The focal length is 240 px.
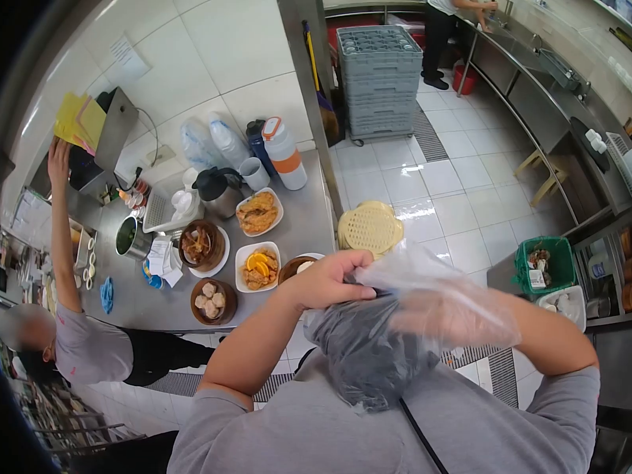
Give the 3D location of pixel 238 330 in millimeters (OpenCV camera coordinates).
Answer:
(-134, 156, 376)

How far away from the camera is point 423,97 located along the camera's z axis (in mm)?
1965

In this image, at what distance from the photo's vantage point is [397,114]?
160.7 cm

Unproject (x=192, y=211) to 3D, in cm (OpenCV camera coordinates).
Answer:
(-43.7, -8.5, 77.2)

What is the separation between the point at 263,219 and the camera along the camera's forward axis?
0.749 metres

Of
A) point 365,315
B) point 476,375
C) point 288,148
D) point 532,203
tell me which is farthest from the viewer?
point 532,203

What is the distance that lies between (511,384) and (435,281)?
5.659ft

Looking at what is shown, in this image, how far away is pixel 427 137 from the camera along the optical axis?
1800mm

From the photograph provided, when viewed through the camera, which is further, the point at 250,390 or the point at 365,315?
the point at 250,390

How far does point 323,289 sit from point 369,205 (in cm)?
93.5

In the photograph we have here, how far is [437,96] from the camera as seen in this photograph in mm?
1965

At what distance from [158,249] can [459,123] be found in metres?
2.399

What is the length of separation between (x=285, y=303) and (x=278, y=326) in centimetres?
3.9

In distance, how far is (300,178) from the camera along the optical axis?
0.812 metres

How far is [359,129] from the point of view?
1.674m

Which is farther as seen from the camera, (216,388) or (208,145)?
(208,145)

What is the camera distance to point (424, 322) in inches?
9.63

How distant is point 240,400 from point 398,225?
1.060 meters

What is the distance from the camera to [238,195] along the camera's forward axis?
816 millimetres

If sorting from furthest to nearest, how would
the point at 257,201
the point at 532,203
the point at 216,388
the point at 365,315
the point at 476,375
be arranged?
the point at 532,203 > the point at 476,375 > the point at 257,201 > the point at 216,388 > the point at 365,315

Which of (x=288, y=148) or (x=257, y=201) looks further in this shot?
(x=257, y=201)

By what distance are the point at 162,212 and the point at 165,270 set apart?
0.301 m

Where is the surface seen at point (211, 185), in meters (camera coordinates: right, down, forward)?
(-0.347, -0.167, 0.739)
